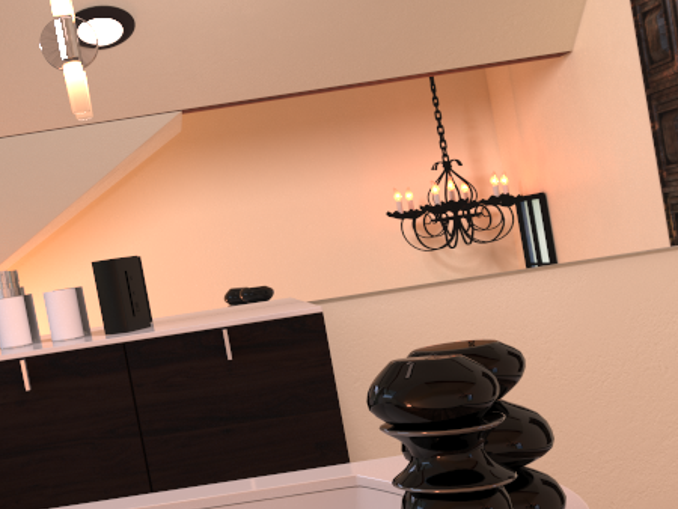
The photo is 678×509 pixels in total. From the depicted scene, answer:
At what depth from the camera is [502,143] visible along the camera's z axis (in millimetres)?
3150

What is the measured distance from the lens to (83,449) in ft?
8.77

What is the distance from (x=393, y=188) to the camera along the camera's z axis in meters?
3.12

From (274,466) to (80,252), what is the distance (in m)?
0.71

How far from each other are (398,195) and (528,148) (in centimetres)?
32

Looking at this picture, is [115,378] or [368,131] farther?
[368,131]

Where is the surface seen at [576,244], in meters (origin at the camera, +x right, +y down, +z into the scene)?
(0.54, -0.02, 3.17)

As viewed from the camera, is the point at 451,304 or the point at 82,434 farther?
the point at 451,304

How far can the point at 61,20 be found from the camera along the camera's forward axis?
9.69 feet

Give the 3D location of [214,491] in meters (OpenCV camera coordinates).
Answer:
(-0.17, 0.33, 1.85)

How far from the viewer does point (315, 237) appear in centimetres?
309

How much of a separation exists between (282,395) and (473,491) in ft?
5.01

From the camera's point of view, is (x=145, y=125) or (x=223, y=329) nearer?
(x=223, y=329)

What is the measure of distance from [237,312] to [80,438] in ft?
1.71

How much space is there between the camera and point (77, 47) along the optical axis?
297cm

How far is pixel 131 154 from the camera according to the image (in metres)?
3.04

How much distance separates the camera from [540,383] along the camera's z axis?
317 cm

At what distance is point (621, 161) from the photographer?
318 cm

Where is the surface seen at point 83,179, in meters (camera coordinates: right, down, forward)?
(-0.58, -0.17, 3.03)

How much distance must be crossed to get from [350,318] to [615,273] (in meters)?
0.62

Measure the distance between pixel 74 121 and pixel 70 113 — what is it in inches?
0.8
